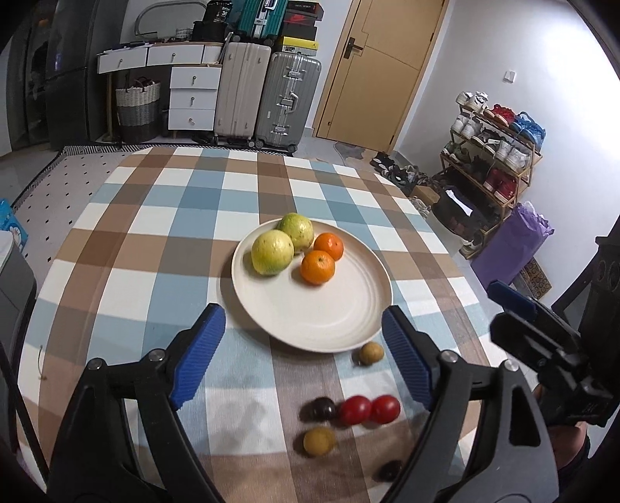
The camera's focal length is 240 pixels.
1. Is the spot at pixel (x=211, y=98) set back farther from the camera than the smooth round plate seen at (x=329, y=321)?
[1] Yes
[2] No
1
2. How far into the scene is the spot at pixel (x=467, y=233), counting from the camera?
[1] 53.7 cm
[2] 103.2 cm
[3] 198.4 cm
2
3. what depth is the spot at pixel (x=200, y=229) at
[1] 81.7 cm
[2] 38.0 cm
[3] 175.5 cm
2
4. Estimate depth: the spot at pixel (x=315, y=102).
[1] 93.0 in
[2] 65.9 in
1
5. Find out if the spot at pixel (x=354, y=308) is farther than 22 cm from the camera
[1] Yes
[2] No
1
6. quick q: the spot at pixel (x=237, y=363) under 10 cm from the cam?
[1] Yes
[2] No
2
